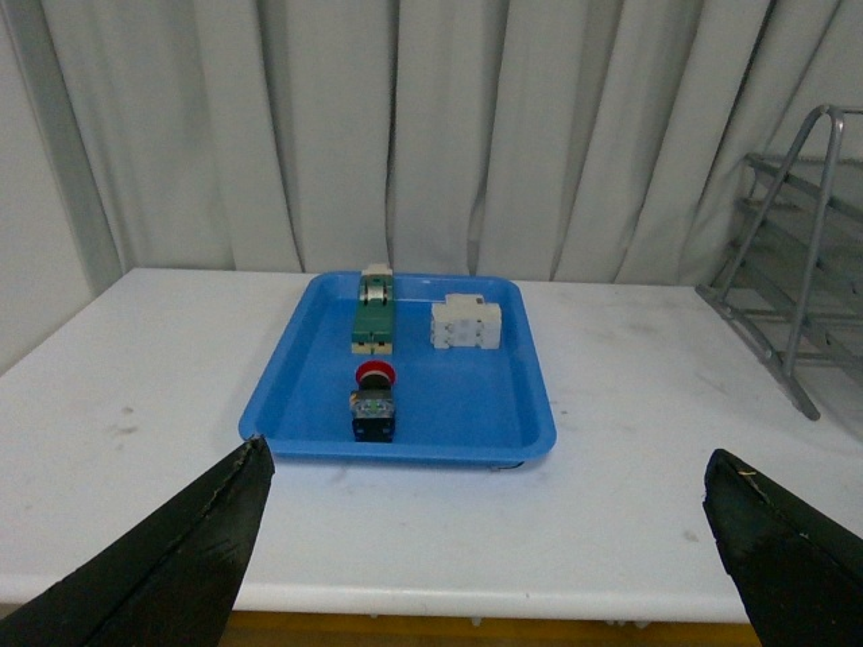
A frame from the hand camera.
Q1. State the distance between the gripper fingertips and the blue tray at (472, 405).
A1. From the fingertips, the distance to the blue tray comes to 432 mm.

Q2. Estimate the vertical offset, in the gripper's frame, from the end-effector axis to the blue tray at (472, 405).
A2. In the tool frame, the vertical correction needed to align with the blue tray at (472, 405) is 258 mm down.

